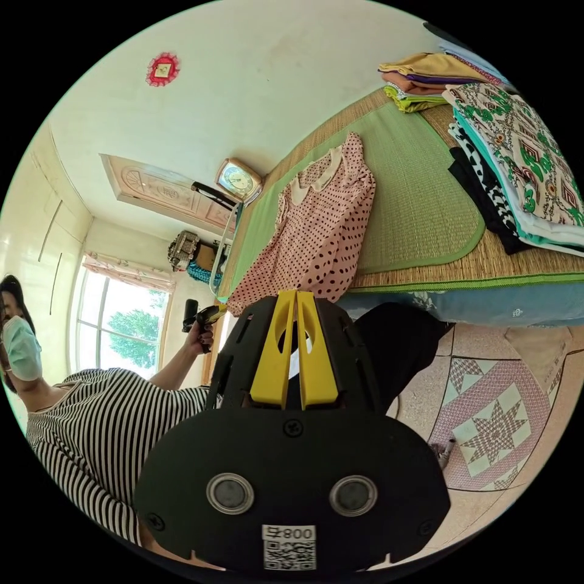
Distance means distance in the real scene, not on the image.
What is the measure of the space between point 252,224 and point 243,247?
0.530 ft

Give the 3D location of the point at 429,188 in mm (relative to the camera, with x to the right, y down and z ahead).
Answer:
(262, -209, 228)

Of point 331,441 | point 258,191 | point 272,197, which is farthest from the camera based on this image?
point 258,191

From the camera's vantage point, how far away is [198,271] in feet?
8.264

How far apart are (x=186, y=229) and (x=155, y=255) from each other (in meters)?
1.020

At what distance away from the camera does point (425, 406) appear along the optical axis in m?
0.513

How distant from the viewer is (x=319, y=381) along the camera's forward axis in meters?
0.065

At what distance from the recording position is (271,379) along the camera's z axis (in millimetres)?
65

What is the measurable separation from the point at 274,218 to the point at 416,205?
0.658 m

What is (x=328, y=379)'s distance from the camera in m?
0.066

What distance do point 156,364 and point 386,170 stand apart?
405.9 centimetres

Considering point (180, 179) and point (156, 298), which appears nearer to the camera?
point (180, 179)

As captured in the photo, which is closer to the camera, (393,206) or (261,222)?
(393,206)

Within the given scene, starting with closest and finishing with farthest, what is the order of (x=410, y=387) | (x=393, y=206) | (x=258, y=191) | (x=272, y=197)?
(x=393, y=206) < (x=410, y=387) < (x=272, y=197) < (x=258, y=191)

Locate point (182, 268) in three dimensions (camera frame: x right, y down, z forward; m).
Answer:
(-1.828, -0.469, 2.447)

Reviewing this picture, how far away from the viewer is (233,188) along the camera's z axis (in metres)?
1.220

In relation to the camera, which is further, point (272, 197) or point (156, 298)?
point (156, 298)

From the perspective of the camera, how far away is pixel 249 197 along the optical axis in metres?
1.253

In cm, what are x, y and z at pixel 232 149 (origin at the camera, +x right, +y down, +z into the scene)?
(-43.2, -102.9, 88.3)

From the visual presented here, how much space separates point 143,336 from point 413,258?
386.7 cm

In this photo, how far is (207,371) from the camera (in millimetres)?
2950

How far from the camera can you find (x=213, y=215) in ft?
6.232

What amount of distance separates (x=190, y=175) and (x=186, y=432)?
70.51 inches
